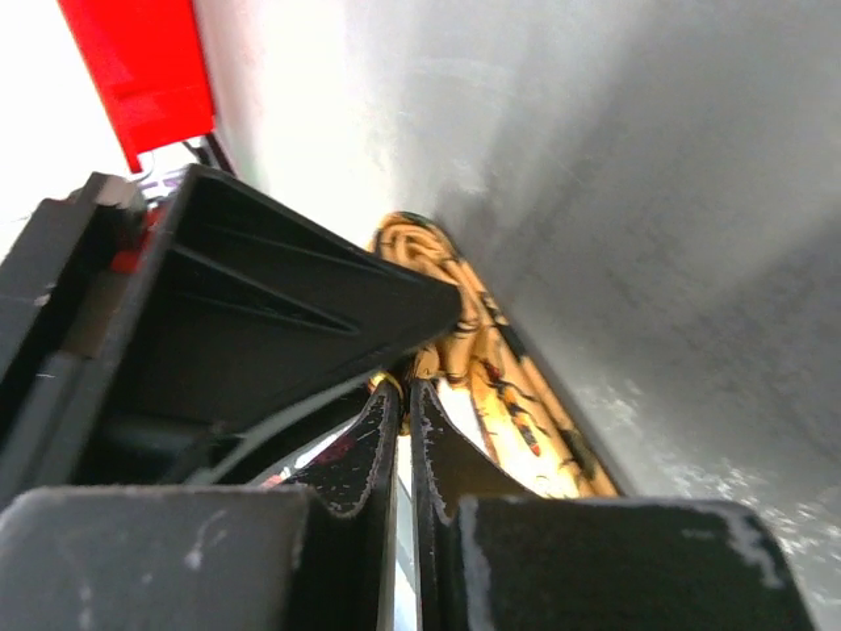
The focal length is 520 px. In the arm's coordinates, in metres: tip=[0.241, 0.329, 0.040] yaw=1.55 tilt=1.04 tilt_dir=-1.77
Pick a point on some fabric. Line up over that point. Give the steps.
Fabric: pixel (532, 439)
Where the gripper would land: (452, 369)
Offset right in the image ≈ 0.032 m
Offset up in the image ≈ 0.001 m
Image right, in the arm's axes = (cos(yaw), sin(yaw)) = (cos(1.55), sin(1.55)) = (0.021, 1.000)
Image up, in the arm's axes = (-sin(yaw), cos(yaw)) = (-1.000, 0.021)
Move = offset right × image right + offset up × image up = 0.032 × (0.021, 1.000) + 0.001 × (-1.000, 0.021) = (0.000, 0.032) m
Goal = tip + move = (0.241, 0.329) + (0.000, 0.032) = (0.241, 0.361) m
Length of the move = √(0.000² + 0.032²) = 0.032 m
Lined up before moving (within 0.02 m)? 0.032 ≥ 0.02, so no
